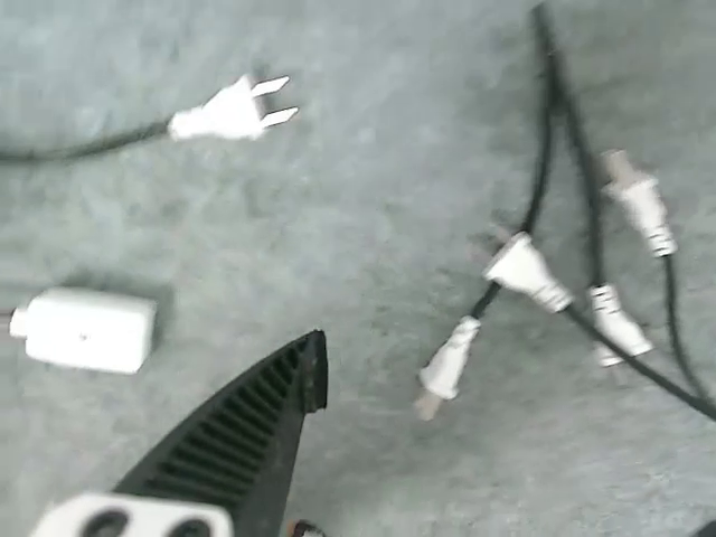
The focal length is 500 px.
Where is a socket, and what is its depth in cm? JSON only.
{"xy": [84, 330], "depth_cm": 24.6}
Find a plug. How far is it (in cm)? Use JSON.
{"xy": [228, 111], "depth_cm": 22.9}
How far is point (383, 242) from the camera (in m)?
0.246
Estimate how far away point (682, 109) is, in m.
0.235
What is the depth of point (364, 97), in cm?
22.9
